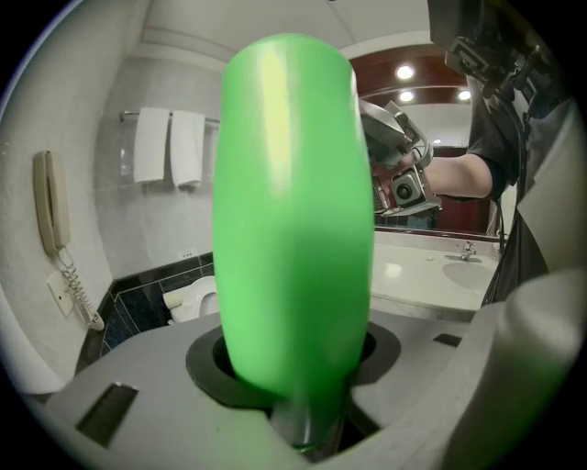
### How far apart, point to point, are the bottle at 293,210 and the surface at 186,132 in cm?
80.1 centimeters.

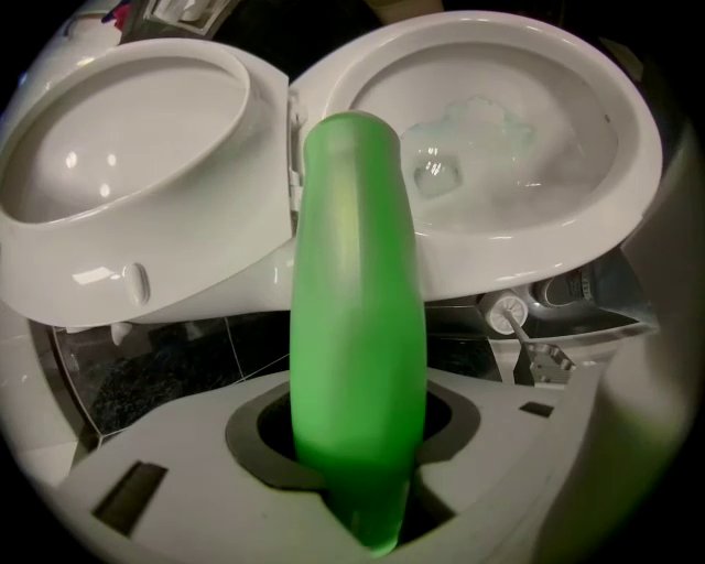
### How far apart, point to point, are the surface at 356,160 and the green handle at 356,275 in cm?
4.8 centimeters.

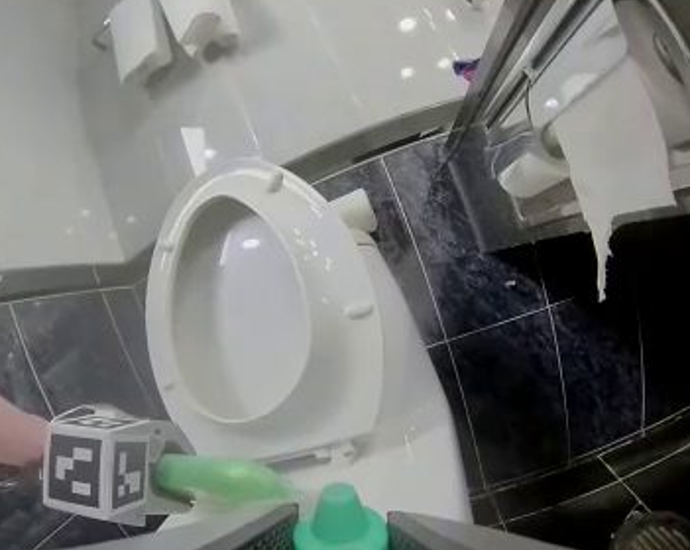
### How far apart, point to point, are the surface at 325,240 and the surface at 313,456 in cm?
27.8 centimeters.

